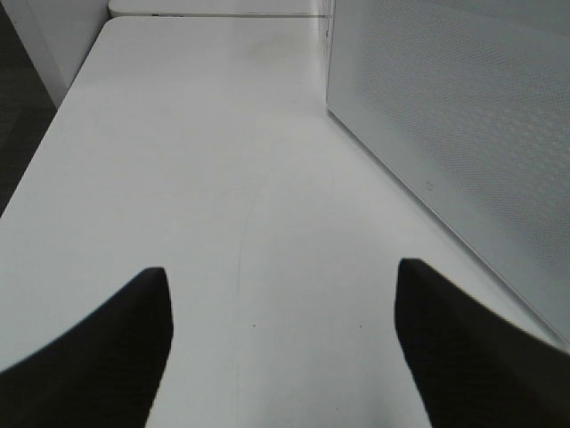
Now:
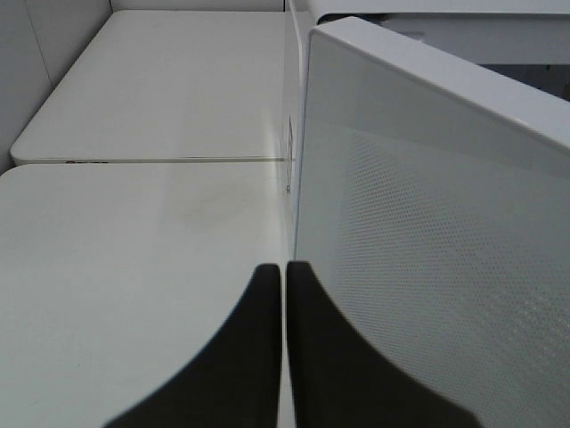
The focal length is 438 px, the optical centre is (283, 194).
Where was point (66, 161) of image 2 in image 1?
[152, 14]
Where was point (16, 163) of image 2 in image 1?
[113, 15]
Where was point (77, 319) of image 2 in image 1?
[178, 114]
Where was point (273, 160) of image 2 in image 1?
[316, 16]
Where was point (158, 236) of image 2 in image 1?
[228, 68]
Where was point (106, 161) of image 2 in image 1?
[182, 15]
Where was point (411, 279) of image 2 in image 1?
[402, 54]
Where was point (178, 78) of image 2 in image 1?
out of view
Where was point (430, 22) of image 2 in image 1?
out of view
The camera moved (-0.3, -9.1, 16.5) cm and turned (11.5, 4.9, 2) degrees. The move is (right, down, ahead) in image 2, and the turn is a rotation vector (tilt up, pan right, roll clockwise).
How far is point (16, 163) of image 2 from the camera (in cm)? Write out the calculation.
Same point in image 1: (113, 15)
Lens distortion: small
With the camera's turn undone = (113, 15) rotated by (-11.5, -4.9, -2) degrees = (75, 113)
Parallax in x = 75 − 16 = 59 px
Pixels from centre = 75 − 283 = -208 px
Depth = (focal length × move right − pixels from centre × move ahead) / parallax = (438 × (-0.3) − (-208) × 16.5) / 59 = (-131.4 − (-3432)) / 59 = 3300.6 / 59 = 55.9 cm
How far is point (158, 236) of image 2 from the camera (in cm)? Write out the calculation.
Same point in image 1: (228, 68)
Lens distortion: small
With the camera's turn undone = (228, 68) rotated by (-11.5, -4.9, -2) degrees = (189, 161)
Parallax in y = 161 − 236 = -75 px
Pixels from centre = 161 − 194 = -33 px
Depth = (focal length × move down − pixels from centre × move ahead) / parallax = (438 × (-9.1) − (-33) × 16.5) / (-75) = (-3985.8 − (-544.5)) / (-75) = -3441.3 / (-75) = 45.9 cm
